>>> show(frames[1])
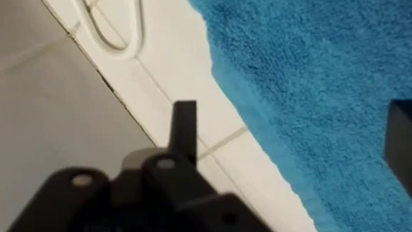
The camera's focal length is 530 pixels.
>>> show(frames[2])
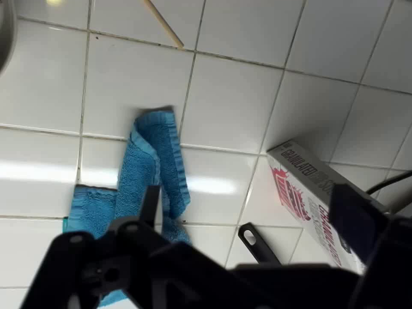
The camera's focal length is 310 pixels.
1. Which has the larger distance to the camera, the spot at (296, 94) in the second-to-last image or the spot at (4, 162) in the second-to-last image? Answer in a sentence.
The spot at (4, 162) in the second-to-last image is further.
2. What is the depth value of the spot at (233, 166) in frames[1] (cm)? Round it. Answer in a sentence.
That's 30 cm.
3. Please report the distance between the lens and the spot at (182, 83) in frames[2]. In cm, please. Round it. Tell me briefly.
35 cm or so.
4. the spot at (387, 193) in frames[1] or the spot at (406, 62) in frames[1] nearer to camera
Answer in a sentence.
The spot at (406, 62) in frames[1] is nearer the lens.
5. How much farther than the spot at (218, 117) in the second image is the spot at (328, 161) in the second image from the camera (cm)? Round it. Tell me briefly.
By about 7 cm.
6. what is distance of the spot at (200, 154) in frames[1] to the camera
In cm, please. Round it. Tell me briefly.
Looks like 32 cm.
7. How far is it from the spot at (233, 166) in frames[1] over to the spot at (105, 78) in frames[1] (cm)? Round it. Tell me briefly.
Roughly 10 cm.
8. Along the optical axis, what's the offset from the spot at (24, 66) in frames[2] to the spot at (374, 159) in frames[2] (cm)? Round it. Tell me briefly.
By about 16 cm.
